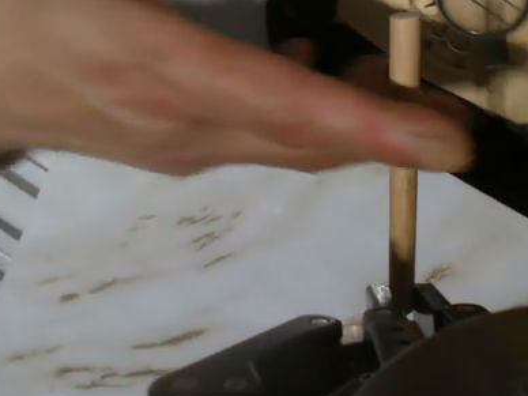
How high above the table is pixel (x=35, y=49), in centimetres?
23.3

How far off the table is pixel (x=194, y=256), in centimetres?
0.0

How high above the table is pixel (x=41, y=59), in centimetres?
23.3

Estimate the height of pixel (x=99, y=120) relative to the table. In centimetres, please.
22.7

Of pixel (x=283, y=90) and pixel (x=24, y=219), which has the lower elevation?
pixel (x=24, y=219)

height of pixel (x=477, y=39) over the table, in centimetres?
7.1

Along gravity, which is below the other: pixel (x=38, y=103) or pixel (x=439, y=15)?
pixel (x=439, y=15)

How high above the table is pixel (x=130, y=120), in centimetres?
22.8

